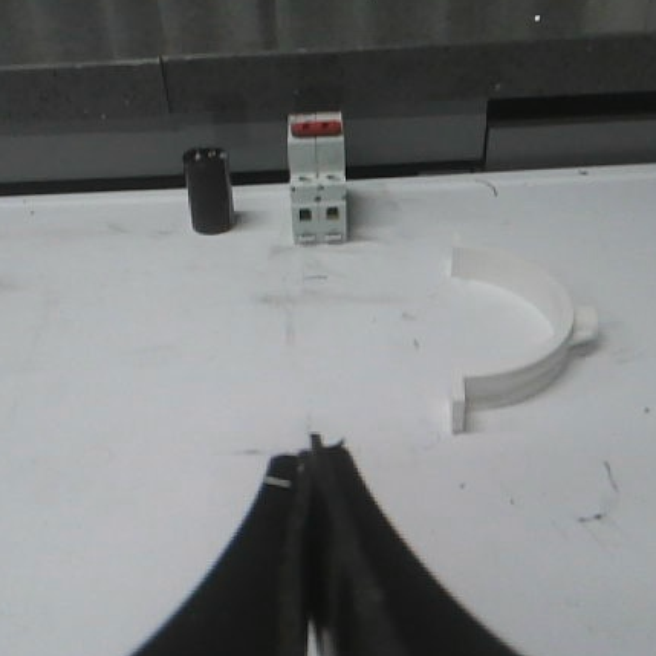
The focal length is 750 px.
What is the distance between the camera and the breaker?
about 18.4 inches

